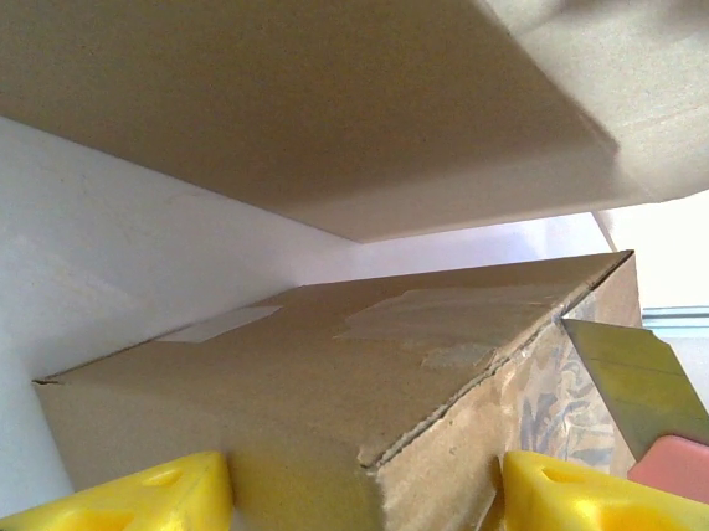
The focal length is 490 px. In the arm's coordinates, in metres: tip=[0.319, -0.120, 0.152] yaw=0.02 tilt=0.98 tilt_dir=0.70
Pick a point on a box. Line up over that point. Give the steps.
Box: pixel (361, 403)
Going straight down, the gripper lands at: (361, 478)
Offset right in the picture ~ -0.007 m
Offset up in the picture ~ 0.015 m
Picture right, in the arm's axes = (cos(yaw), sin(yaw)) = (cos(0.02), sin(0.02)) = (1.000, 0.020)
Picture up, in the arm's axes = (-sin(yaw), cos(yaw)) = (-0.020, 1.000)
Move = offset right * picture right + offset up * picture up = -0.007 * (1.000, 0.020) + 0.015 * (-0.020, 1.000) = (-0.007, 0.015) m
Target = tip + move = (0.319, -0.120) + (-0.007, 0.015) = (0.312, -0.105) m
Length of the move = sqrt((-0.007)**2 + 0.015**2) = 0.017 m
Lined up before moving (within 0.02 m)? 0.017 < 0.02, so yes
